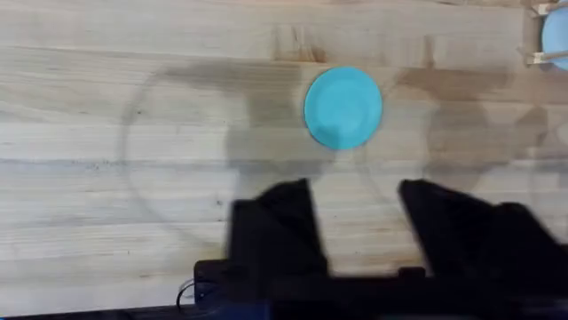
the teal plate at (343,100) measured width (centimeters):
11.3
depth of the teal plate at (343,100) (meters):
0.460
